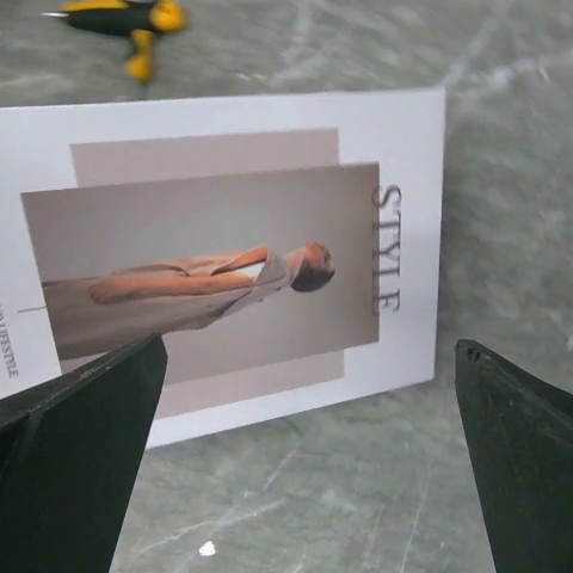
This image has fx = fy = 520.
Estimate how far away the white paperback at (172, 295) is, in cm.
23.5
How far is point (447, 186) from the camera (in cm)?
34.6
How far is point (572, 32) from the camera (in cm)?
36.2
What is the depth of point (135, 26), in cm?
34.0
